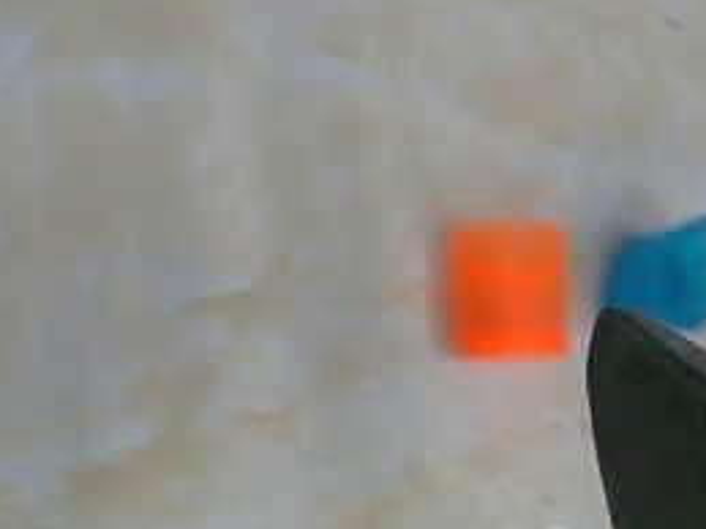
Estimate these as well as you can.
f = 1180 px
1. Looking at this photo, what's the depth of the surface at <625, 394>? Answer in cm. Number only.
13.6
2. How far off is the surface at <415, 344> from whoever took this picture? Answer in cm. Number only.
27.7
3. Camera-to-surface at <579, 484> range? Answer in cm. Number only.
28.4
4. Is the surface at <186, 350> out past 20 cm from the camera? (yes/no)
Yes
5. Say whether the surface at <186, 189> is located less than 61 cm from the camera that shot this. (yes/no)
Yes
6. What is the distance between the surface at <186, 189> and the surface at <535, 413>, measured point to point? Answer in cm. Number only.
9.7
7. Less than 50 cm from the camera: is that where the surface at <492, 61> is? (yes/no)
Yes
